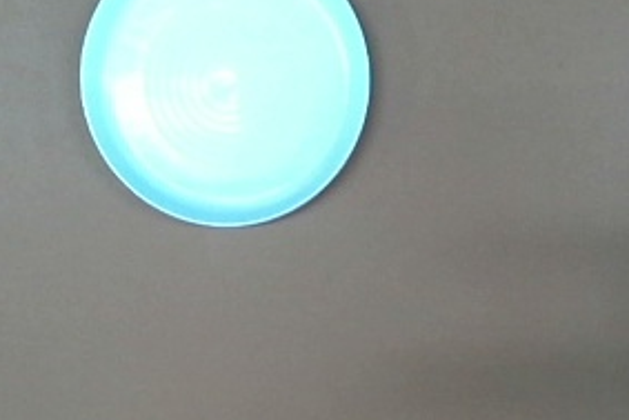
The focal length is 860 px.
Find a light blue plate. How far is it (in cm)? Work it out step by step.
Position in the image: (223, 52)
Opposite edges: (81, 78), (370, 78)
Apparent size = 370 − 81 = 289 px
Physical size ≈ 18.6 cm
Depth = focal length × physical size ÷ apparent size = 860 × 18.6 ÷ 289 = 55.3 cm
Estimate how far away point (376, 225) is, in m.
0.582
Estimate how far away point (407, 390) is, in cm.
59.9
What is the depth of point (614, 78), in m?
0.566
